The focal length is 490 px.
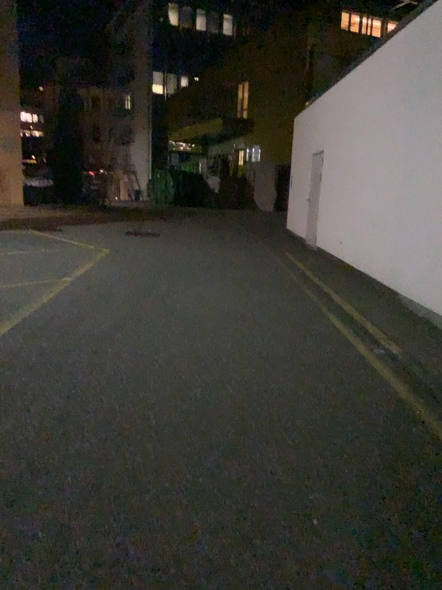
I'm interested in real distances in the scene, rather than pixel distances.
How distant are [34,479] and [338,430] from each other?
173cm

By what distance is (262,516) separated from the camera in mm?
2148

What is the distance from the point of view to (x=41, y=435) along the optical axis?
8.85 ft

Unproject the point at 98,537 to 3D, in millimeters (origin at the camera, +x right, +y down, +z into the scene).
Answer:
(-489, 1002, 1967)

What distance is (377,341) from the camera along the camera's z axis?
4.69m

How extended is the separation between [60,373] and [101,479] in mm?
1383

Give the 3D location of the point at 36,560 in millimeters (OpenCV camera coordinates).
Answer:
(-682, 1009, 1814)

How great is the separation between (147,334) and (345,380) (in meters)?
1.86

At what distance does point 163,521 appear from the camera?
6.84ft

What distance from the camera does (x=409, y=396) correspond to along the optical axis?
3582mm

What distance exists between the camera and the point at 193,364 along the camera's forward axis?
3910mm

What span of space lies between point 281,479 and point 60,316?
3.22 metres

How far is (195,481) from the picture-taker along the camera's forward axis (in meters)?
2.37

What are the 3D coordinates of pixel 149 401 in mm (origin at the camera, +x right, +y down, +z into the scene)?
(-462, 737, 3195)

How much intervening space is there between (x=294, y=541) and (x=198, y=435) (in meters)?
0.92

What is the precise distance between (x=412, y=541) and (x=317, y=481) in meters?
0.51

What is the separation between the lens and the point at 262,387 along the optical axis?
3.54 metres

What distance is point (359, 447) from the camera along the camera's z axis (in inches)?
110
